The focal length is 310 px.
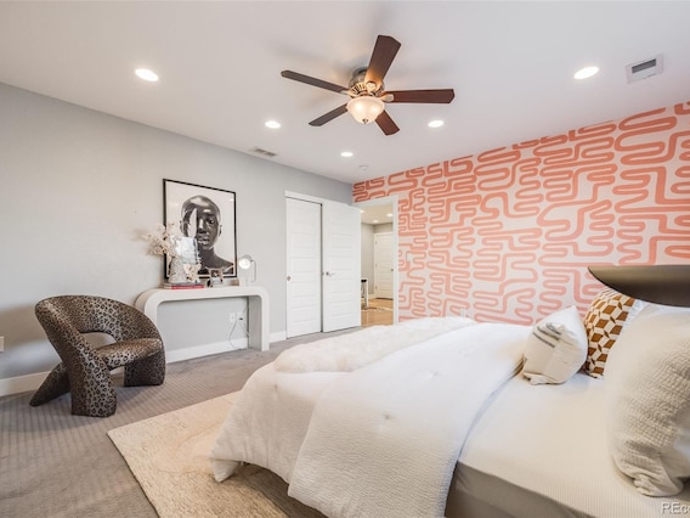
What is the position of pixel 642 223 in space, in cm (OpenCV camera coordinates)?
(280, -34, 290)

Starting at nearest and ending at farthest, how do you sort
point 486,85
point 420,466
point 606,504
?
1. point 606,504
2. point 420,466
3. point 486,85

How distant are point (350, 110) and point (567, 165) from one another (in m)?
2.59

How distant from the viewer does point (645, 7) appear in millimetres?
1694

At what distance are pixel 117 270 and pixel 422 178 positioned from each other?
3.82m

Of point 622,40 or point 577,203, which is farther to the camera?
point 577,203

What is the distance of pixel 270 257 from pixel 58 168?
2.24m

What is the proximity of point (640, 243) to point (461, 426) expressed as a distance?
3186mm

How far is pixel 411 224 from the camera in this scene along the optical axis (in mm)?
4637

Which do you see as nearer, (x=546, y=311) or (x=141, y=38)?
(x=141, y=38)

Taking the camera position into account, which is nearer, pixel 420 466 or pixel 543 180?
pixel 420 466

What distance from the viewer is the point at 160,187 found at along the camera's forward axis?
336 centimetres

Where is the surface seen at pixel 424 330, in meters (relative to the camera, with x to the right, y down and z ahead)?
(0.53, 0.48, 2.08)

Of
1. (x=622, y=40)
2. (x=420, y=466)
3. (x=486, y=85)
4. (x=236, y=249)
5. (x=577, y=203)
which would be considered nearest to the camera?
(x=420, y=466)

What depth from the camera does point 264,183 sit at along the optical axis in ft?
13.9

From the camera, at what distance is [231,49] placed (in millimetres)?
2084

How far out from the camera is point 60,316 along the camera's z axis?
2.21m

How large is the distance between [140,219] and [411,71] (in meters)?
2.89

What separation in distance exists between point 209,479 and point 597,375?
1.88 meters

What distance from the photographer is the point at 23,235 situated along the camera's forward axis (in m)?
2.63

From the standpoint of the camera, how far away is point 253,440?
1.41m

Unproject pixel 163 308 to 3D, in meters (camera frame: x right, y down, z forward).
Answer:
(-1.94, 0.53, 3.39)

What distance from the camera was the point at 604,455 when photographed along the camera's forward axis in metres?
0.84
